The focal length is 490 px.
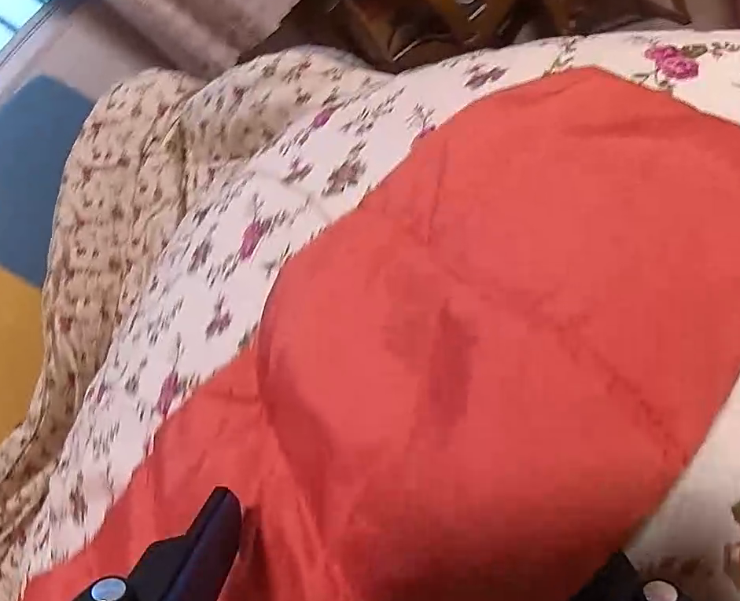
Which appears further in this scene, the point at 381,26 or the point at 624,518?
the point at 381,26

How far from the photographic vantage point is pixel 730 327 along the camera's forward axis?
8.3 cm

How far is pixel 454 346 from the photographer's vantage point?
0.380ft

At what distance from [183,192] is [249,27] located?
582 millimetres

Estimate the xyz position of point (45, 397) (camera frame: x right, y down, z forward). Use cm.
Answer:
(-58.2, 15.1, 70.4)

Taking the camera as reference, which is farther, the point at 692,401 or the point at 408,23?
the point at 408,23

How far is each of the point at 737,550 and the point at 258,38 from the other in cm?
137.8

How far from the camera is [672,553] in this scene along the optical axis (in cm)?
7.2

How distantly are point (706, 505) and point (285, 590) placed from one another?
10.2 centimetres

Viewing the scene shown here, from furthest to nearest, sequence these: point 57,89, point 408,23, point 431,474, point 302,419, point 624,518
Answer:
point 408,23, point 57,89, point 302,419, point 431,474, point 624,518

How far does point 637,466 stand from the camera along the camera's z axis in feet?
0.25

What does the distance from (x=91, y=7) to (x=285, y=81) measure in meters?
0.96

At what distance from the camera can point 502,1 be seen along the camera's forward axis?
134.2 centimetres

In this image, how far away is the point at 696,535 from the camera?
71 millimetres

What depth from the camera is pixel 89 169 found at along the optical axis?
0.84 meters

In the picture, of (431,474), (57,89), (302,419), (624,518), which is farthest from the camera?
(57,89)

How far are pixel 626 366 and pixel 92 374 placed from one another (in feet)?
2.96

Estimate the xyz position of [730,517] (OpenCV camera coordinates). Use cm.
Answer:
(7.2, 4.0, 6.8)

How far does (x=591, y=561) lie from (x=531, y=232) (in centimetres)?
8.3

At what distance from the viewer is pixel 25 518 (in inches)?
27.44

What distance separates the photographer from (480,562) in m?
0.08

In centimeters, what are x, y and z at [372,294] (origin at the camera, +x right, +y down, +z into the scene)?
(0.1, -0.2, 14.8)
